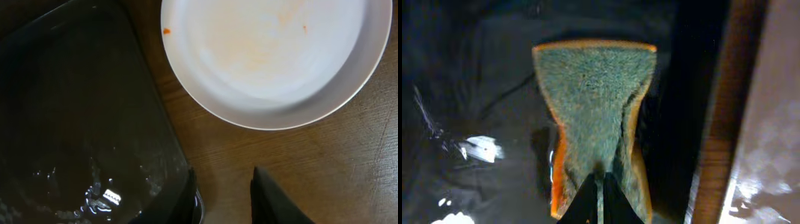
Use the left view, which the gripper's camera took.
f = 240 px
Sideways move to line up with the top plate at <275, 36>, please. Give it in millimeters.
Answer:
Something like 49mm to the right.
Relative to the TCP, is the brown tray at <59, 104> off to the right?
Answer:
No.
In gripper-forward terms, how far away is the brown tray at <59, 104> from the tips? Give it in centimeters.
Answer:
The brown tray at <59, 104>: 19.7cm.
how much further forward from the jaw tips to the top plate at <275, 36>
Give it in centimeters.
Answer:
Still 15.0cm.
